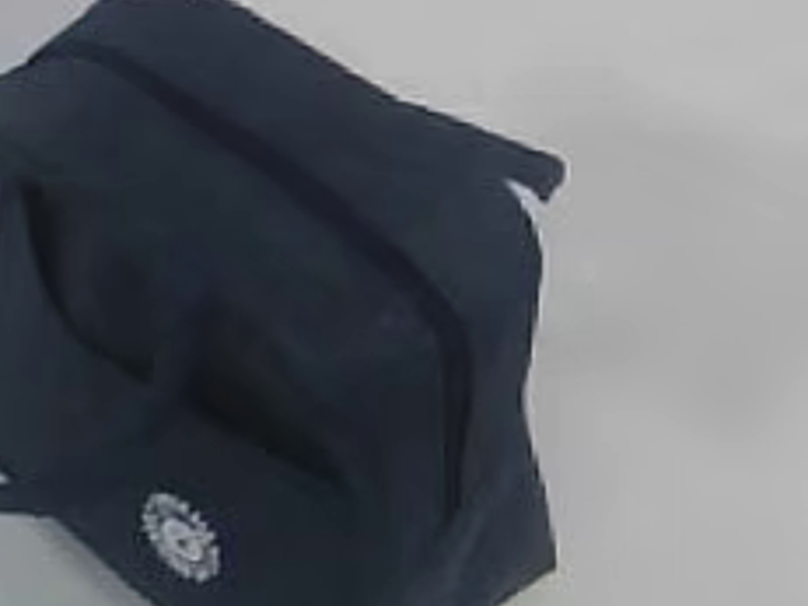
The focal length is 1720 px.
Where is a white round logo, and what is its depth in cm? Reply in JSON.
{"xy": [180, 537], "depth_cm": 56.7}
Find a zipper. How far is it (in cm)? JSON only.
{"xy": [204, 117], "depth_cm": 52.6}
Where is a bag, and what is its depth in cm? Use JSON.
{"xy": [250, 341], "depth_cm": 48.8}
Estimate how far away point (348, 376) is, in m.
0.471
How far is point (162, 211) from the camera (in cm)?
50.4
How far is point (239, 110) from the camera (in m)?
0.523
